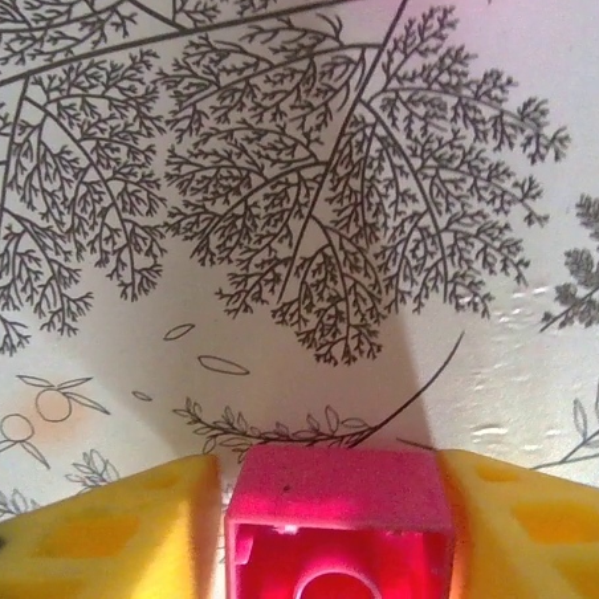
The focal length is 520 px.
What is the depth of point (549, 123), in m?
0.080
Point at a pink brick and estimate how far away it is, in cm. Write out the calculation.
Pixel: (337, 526)
Edges: (225, 522), (451, 522)
Span in pixels = 451 − 225 = 226 px
Actual span ≈ 3.3 cm
Distance = focal length × actual span ÷ span in pixels = 520 × 3.3 ÷ 226 = 7.6 cm
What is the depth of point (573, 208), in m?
0.082
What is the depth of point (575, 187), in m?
0.081
